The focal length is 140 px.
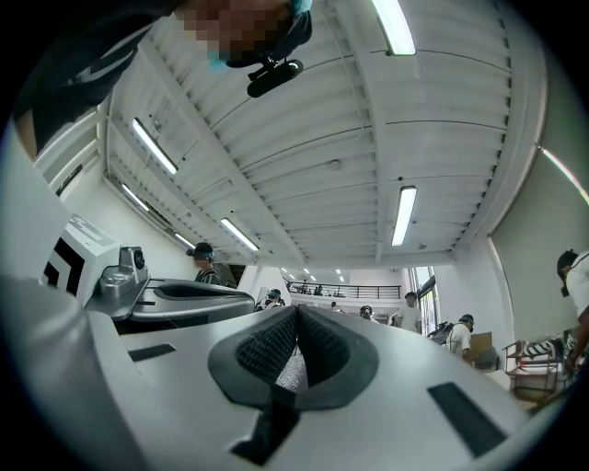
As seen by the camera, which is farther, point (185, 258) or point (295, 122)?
point (185, 258)

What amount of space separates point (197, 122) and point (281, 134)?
1.215m

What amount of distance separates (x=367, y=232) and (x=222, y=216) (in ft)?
11.352

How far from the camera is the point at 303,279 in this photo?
4.223m

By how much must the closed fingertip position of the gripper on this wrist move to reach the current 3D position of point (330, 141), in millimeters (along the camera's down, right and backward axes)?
(-1216, 423, -1370)

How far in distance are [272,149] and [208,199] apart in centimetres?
212.3

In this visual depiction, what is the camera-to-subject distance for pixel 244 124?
1463 mm

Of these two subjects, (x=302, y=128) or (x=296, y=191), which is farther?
(x=296, y=191)

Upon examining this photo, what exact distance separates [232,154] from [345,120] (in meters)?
1.660

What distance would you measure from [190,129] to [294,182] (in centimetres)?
179.9

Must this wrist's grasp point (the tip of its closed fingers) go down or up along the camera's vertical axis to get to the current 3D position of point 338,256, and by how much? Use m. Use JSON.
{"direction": "down", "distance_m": 0.480}

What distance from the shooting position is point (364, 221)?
95.53 inches

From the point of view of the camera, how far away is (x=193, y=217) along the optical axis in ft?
12.169

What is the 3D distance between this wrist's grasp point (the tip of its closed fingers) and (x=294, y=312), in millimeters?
12

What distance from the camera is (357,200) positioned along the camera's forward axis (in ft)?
6.883

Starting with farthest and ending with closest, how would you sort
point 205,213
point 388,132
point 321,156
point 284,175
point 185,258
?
1. point 185,258
2. point 205,213
3. point 284,175
4. point 321,156
5. point 388,132

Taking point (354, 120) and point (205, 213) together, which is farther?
point (205, 213)

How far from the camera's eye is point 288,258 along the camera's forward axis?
4099 millimetres

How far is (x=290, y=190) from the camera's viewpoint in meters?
2.247

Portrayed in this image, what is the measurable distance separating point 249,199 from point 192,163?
1346 mm

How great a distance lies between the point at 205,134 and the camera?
1.519m

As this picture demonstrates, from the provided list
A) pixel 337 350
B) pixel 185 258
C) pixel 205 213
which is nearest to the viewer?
pixel 337 350

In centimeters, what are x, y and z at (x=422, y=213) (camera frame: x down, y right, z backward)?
(-39.2, 218.8, -190.8)

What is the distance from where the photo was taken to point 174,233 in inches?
182.44

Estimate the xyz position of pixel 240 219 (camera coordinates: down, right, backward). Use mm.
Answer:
(-414, -1357, -3221)

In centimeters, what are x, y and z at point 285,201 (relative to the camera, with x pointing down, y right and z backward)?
(-63.9, -19.6, -245.3)

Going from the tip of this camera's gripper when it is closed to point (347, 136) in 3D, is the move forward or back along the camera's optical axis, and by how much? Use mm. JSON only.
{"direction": "forward", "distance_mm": 1276}
